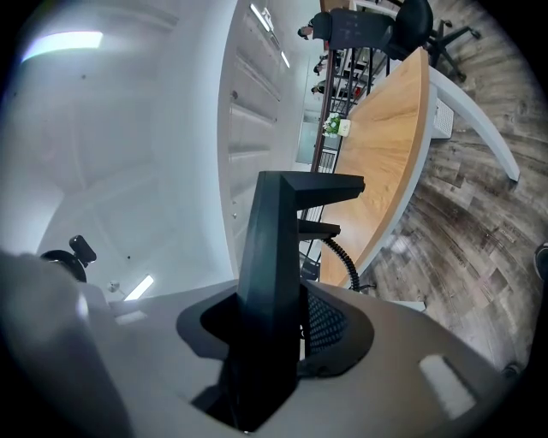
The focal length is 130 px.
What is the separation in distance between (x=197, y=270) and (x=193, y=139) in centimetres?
329.9

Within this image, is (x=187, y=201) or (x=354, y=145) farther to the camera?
(x=187, y=201)

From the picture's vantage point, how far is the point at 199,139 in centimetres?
147.5

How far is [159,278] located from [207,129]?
122.49 inches

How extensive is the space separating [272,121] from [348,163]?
5819mm

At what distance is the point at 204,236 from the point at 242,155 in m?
3.118

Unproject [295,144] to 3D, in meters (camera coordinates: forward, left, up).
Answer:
(5.313, -0.983, 3.385)

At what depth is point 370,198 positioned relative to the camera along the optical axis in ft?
1.193

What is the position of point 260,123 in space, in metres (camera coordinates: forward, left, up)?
(4.480, 0.531, 3.832)

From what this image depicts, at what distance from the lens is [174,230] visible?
102.40 inches

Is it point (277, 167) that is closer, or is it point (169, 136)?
point (169, 136)

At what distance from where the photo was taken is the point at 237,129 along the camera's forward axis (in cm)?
350.4

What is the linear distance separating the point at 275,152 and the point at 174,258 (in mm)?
5745

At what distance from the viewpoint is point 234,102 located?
2783 millimetres

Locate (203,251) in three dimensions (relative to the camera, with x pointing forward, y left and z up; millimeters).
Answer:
(2799, 1672, -759)

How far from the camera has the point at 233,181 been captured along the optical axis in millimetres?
4161

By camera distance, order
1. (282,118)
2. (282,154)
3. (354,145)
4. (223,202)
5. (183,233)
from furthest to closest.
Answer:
(282,154), (282,118), (183,233), (223,202), (354,145)

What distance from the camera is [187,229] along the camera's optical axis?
8.402 ft

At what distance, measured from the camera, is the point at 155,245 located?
6.883 feet

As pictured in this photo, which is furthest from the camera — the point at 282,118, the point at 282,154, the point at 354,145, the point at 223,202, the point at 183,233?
the point at 282,154

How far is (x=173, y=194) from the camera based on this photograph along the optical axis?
2.163m

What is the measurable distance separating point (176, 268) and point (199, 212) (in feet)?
5.520
